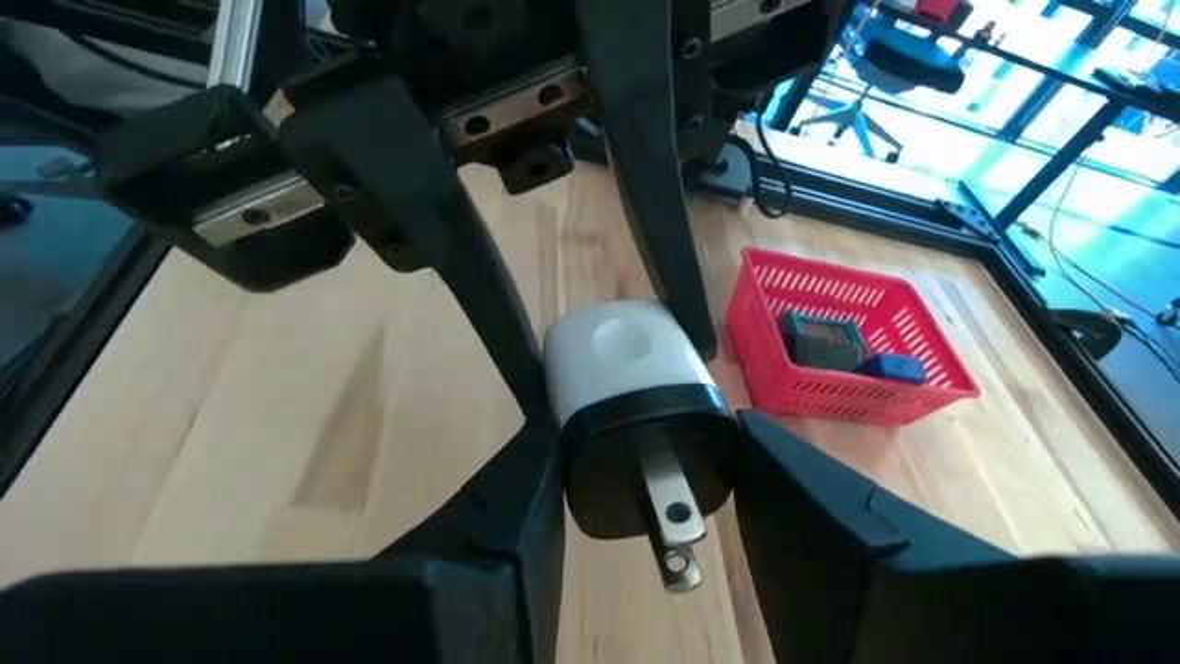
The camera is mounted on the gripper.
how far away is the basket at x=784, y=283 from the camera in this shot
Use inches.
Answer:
18 inches
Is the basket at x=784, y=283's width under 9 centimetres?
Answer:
no
